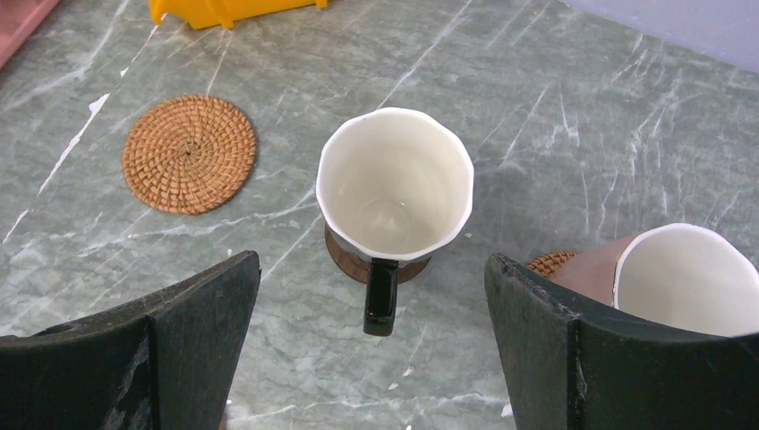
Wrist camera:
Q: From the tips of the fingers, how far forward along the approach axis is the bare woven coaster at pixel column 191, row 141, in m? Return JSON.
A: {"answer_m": 0.171}
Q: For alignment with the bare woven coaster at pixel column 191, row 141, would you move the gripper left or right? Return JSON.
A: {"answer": "left"}
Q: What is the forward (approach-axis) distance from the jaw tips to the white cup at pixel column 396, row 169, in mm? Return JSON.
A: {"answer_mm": 112}
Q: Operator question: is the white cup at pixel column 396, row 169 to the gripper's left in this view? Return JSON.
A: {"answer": false}
